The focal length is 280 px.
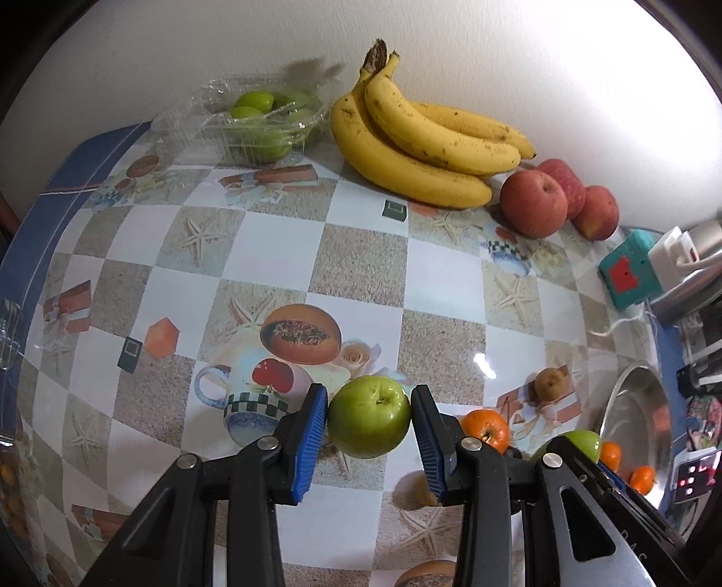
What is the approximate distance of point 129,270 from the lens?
168 mm

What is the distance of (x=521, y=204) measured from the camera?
0.22 m

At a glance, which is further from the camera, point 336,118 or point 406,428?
point 336,118

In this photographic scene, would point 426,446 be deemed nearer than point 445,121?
Yes

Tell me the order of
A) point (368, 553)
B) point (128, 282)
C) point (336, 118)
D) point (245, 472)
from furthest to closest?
point (336, 118) → point (128, 282) → point (368, 553) → point (245, 472)

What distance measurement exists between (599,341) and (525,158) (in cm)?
21.9

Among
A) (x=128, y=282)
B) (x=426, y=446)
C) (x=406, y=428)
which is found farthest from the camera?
(x=128, y=282)

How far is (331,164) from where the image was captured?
246 millimetres

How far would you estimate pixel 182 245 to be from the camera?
184 millimetres

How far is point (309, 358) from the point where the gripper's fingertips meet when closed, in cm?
5.7

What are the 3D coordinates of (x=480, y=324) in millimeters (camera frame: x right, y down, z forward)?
(88, 5, 200)

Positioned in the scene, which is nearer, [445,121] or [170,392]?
[170,392]

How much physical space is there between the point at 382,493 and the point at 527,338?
16.6 cm

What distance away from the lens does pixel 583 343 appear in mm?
215

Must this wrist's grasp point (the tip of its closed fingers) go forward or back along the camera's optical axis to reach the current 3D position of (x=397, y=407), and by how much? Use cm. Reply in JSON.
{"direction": "back", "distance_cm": 2.2}

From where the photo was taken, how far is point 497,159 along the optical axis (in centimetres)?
20.2

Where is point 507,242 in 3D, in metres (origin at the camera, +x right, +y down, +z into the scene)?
(0.140, -0.074, 0.241)

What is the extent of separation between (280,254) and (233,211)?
0.06 meters

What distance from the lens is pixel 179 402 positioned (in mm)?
148

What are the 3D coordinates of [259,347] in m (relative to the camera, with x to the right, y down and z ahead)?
(-0.069, 0.019, 0.171)

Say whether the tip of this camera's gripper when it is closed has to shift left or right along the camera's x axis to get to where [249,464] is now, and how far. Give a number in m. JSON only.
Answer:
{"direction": "left", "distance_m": 0.031}

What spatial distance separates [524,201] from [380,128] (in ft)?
0.50

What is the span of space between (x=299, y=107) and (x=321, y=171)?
0.255 ft

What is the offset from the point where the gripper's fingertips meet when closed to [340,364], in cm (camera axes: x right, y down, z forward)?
(-1.6, -0.5, 4.6)

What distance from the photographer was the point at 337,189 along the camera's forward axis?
0.752 ft

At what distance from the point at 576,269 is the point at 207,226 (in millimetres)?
383

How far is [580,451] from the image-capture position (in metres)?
0.11
